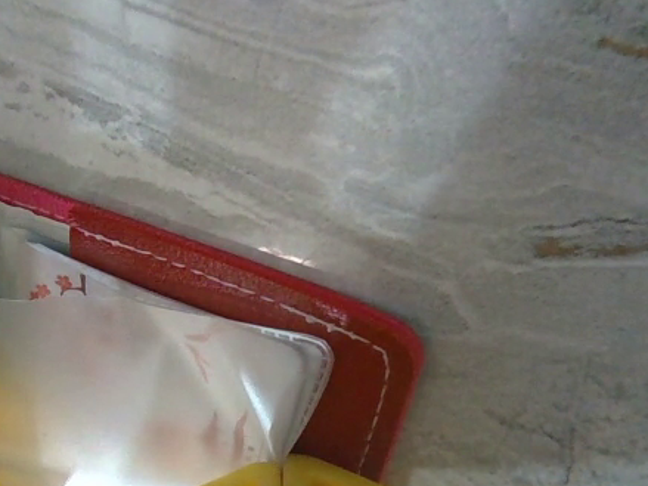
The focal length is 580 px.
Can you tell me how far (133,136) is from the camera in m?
0.082

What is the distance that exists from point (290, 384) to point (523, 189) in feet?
0.133

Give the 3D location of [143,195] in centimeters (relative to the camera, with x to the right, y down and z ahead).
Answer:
(-2.7, -0.7, 8.6)

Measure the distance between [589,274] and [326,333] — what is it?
1.32 inches

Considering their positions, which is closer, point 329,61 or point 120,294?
point 329,61

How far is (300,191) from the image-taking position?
0.251 feet

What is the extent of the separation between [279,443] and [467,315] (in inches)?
1.34

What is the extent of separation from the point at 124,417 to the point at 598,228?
7.6 centimetres

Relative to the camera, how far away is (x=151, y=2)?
0.074 m

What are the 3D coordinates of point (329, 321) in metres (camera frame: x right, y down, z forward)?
(0.001, 0.011, 0.080)

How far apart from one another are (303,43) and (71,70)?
0.036 metres

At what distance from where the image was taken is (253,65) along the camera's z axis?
0.072m

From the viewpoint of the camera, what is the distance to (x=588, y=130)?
63 mm

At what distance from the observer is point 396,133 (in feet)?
0.228

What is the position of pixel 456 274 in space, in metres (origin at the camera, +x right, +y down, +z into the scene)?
(0.016, 0.004, 0.073)

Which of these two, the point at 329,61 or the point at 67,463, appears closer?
the point at 329,61

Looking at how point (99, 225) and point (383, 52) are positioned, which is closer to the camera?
point (383, 52)

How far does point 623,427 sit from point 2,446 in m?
0.094

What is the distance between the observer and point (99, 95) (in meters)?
0.082

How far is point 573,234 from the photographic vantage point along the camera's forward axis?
67 mm

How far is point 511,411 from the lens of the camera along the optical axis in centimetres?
7.8
